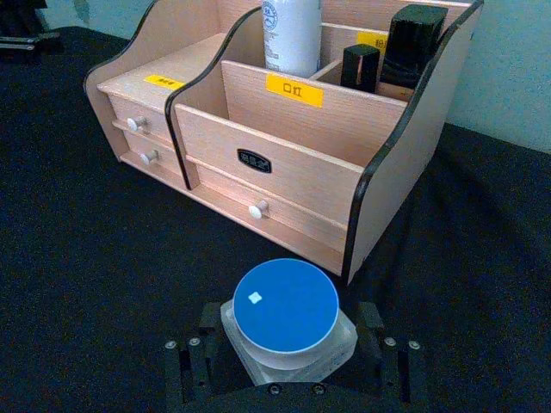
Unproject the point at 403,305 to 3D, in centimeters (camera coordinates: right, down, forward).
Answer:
(8.7, 6.6, 22.5)

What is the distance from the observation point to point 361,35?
0.846 feet

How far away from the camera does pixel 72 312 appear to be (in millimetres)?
236

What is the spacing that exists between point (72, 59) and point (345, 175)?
63.6 centimetres

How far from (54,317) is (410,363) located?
0.232m

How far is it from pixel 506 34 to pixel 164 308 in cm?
38.2

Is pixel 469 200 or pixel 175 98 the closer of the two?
pixel 175 98

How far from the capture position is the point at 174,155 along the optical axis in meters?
0.314

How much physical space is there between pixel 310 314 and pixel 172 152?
214 millimetres

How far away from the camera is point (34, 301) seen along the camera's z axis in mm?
244

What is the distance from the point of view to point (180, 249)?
27.3 centimetres

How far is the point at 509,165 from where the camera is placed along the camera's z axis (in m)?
0.316

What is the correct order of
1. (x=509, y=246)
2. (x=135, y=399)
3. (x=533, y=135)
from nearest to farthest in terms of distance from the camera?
(x=135, y=399)
(x=509, y=246)
(x=533, y=135)

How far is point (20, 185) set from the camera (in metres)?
0.345

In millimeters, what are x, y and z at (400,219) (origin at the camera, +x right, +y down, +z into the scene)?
(105, 11, 280)

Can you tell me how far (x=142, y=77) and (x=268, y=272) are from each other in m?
0.244

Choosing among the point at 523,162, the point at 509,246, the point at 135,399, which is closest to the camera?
the point at 135,399

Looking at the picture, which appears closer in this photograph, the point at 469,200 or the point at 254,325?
the point at 254,325

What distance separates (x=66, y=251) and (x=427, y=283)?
281 millimetres

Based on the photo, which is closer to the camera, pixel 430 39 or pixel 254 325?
pixel 254 325

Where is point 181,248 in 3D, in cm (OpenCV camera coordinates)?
(-7.4, 3.4, 27.4)

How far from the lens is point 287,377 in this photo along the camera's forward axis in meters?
0.165

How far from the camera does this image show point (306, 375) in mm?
167
